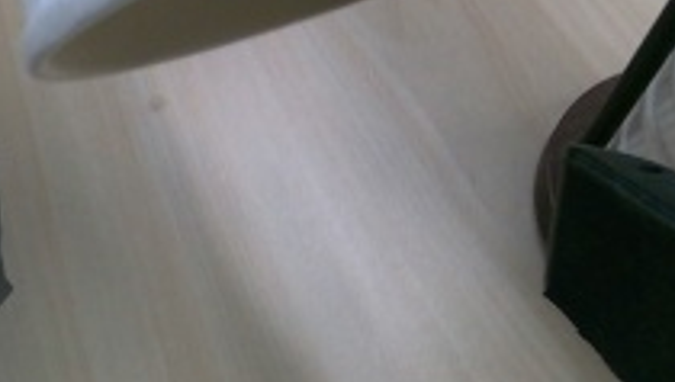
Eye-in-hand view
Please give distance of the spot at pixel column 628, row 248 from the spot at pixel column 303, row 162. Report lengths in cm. 13.9 centimetres.
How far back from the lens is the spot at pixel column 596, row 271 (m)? 0.095 metres.
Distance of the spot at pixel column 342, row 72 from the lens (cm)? 23.9 centimetres.
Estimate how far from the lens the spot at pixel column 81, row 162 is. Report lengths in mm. 212 millimetres.
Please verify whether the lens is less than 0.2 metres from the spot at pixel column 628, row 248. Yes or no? Yes.
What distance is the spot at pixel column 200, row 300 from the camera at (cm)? 19.4 centimetres.
